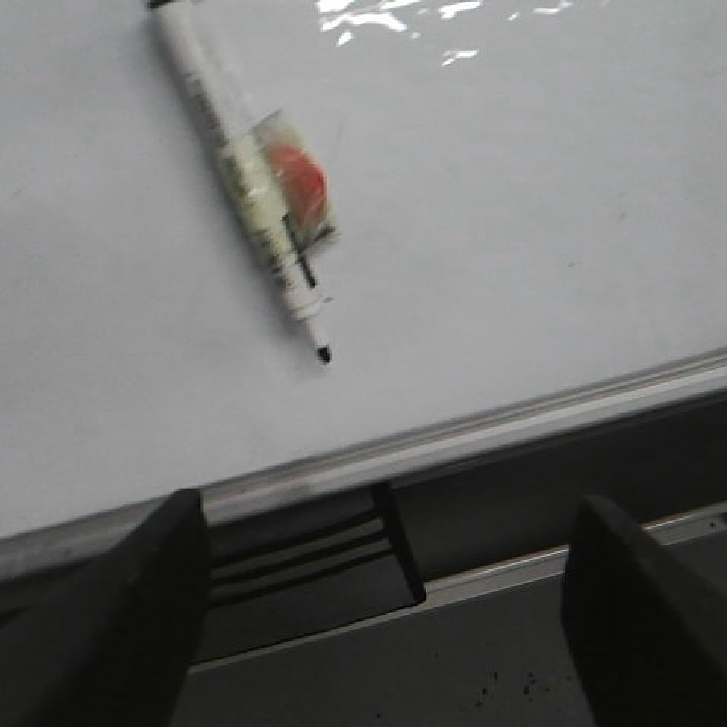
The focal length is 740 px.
Is the gripper currently to the right of the marker at [246, 173], so that it must move left? Yes.
Along the approach direction, how far must the gripper still advance to reach the marker at [246, 173], in cm? 14.1
On the wrist camera, does the arm need to shift up or down to be pointed dead at the marker at [246, 173]? up
